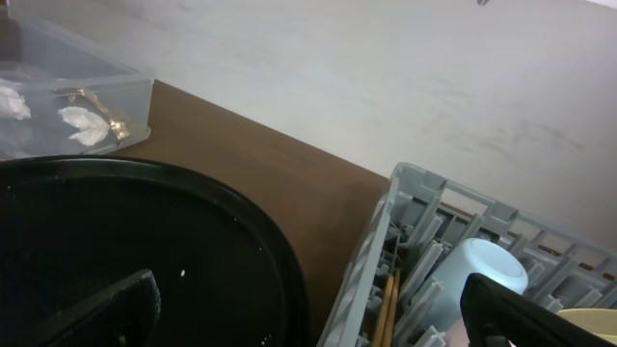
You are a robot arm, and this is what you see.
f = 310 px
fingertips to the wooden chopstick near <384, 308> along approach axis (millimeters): 147
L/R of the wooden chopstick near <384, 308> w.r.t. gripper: right
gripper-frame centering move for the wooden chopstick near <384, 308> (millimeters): 74 to the right / 172 down
